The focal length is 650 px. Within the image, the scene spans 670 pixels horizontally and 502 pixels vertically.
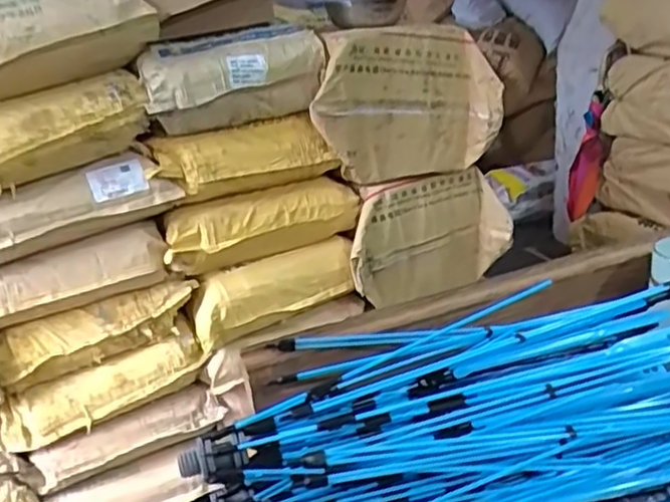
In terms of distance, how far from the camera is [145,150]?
125.3 centimetres

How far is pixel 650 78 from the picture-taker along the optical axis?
189.7cm

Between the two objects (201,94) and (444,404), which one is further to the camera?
(201,94)

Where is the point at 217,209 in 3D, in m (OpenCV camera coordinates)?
(-0.236, -0.084, 1.316)

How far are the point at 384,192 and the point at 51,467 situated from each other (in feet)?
2.86

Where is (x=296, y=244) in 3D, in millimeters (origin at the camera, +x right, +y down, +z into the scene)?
(-83, -14, 1420)

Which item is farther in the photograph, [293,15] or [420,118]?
[293,15]

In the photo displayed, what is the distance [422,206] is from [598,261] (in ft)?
3.24

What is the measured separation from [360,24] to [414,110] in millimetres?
209

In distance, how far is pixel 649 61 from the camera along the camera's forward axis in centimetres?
190.0

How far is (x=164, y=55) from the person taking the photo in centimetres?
124.7

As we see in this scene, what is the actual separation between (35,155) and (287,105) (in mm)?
490

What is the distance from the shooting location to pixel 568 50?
2.19 meters

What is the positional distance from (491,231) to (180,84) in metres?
0.79

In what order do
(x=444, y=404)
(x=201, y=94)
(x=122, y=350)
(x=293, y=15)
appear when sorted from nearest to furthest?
1. (x=444, y=404)
2. (x=201, y=94)
3. (x=122, y=350)
4. (x=293, y=15)

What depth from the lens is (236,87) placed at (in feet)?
4.09

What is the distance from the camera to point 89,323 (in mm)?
1287

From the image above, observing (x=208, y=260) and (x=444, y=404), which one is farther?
(x=208, y=260)

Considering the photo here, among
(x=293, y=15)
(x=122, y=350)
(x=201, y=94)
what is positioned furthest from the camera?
(x=293, y=15)

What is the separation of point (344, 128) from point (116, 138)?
17.35 inches

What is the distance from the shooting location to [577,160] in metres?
2.18

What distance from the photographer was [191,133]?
4.183 feet

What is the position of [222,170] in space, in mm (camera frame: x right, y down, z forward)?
(-220, -158, 1279)
